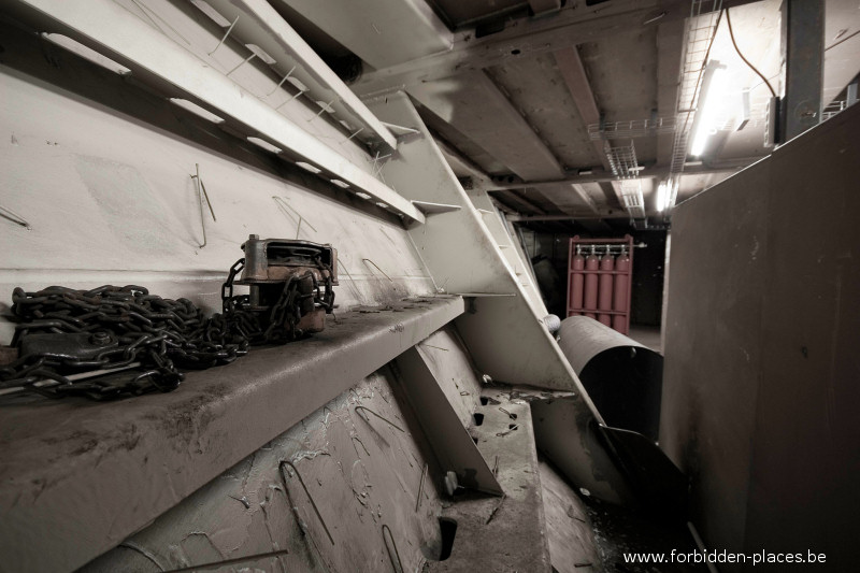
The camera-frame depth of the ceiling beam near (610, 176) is 4.634 metres.
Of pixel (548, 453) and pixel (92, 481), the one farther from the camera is pixel (548, 453).
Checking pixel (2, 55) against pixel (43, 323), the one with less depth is pixel (43, 323).
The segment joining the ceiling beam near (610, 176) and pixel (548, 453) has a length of 3.372 metres.
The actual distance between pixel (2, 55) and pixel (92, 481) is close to 1.208 metres.
